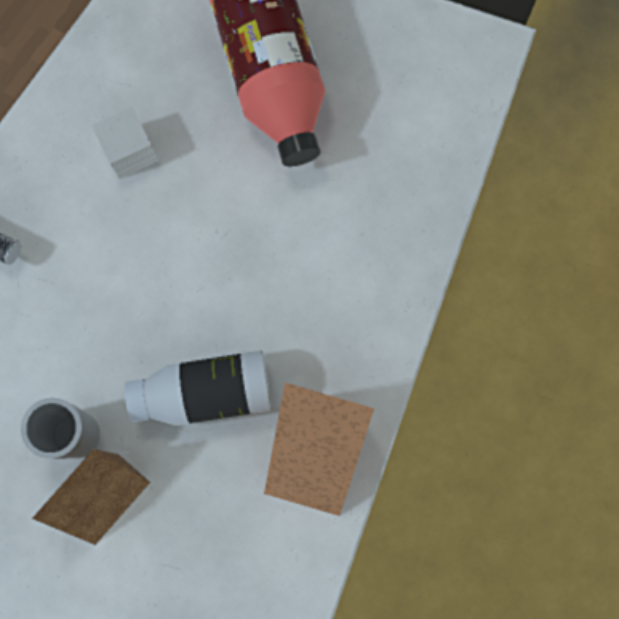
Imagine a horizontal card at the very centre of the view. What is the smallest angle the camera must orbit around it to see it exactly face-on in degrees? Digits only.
12

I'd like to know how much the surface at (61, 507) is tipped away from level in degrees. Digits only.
67

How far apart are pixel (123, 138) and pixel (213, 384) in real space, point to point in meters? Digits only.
0.20

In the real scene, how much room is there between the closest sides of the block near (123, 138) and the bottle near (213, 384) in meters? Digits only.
0.16

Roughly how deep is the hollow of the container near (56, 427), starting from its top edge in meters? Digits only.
0.06

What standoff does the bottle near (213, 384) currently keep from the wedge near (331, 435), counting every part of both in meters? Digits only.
0.01

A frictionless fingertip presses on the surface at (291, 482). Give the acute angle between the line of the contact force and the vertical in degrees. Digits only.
58

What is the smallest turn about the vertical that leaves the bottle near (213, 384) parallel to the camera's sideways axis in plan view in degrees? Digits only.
9

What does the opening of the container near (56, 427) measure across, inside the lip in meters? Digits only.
0.03

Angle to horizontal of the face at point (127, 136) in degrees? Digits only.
0

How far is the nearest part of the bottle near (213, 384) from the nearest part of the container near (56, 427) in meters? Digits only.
0.03

